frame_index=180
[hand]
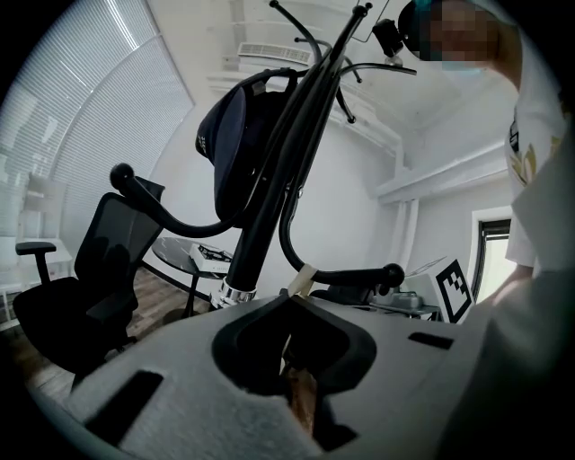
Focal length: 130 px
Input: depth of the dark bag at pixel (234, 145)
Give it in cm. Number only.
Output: 8.3
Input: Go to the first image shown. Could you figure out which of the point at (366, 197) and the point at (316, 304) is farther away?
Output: point at (366, 197)
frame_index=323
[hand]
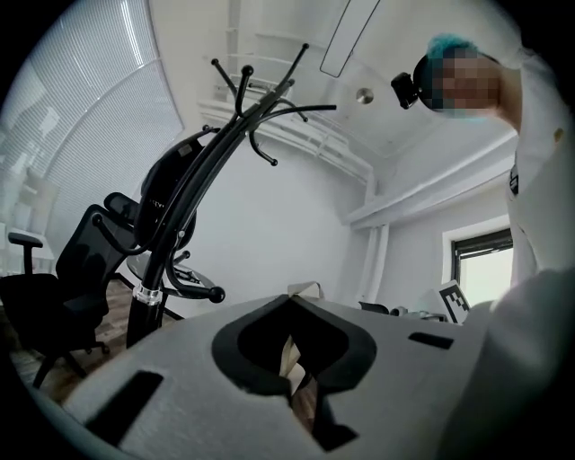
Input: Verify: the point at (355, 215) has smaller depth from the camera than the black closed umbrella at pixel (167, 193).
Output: nope
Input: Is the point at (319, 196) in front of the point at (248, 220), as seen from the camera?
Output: nope
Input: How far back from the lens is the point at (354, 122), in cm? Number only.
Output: 154.6
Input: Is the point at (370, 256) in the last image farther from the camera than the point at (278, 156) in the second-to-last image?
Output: yep
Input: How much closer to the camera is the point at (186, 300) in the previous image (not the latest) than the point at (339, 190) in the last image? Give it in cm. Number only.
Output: 71.8
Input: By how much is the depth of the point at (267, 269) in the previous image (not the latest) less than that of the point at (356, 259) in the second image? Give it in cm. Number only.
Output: 26.6
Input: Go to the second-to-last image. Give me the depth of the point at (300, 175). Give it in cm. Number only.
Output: 13.2
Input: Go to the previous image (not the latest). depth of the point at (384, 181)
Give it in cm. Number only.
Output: 170.8
